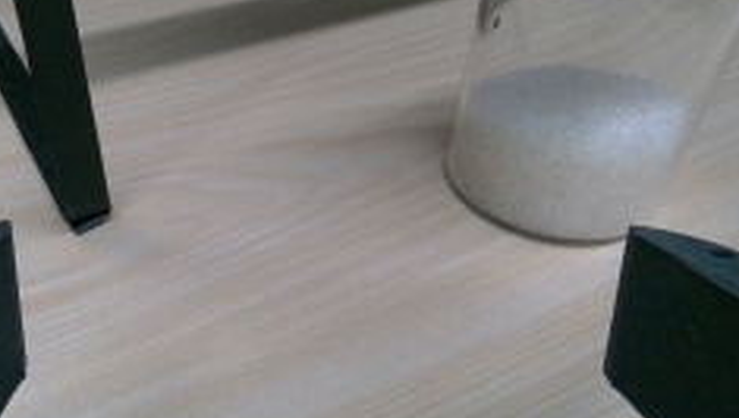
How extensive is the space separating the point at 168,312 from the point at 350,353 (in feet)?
0.184

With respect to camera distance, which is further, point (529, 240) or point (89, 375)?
point (529, 240)

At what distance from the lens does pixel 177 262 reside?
21.8cm

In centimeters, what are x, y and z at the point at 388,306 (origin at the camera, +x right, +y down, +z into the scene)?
(0.5, 3.0, 21.6)

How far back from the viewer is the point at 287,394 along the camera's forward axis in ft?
0.609

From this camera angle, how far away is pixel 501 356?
0.679 ft

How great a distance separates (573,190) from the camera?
0.759 ft

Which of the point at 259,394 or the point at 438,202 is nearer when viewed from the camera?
the point at 259,394

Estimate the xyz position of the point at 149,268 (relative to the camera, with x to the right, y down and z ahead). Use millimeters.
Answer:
(-71, 20, 214)

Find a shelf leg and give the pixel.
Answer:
[33,29]

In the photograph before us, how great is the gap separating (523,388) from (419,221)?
72 mm

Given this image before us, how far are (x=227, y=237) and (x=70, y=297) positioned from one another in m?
0.056

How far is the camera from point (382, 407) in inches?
7.37

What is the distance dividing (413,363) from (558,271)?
6.6 cm

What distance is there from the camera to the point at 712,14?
202 mm

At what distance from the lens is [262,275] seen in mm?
218

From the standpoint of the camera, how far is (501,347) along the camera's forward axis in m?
0.210
